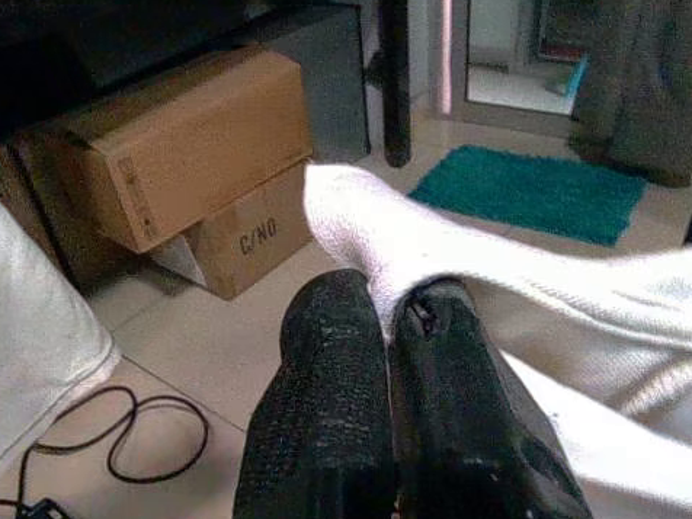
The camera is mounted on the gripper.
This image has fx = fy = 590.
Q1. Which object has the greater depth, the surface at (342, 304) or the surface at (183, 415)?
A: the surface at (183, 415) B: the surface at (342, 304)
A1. A: the surface at (183, 415)

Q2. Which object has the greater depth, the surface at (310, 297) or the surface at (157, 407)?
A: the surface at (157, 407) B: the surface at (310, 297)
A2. A: the surface at (157, 407)

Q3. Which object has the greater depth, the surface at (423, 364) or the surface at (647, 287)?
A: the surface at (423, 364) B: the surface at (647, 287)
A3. B: the surface at (647, 287)

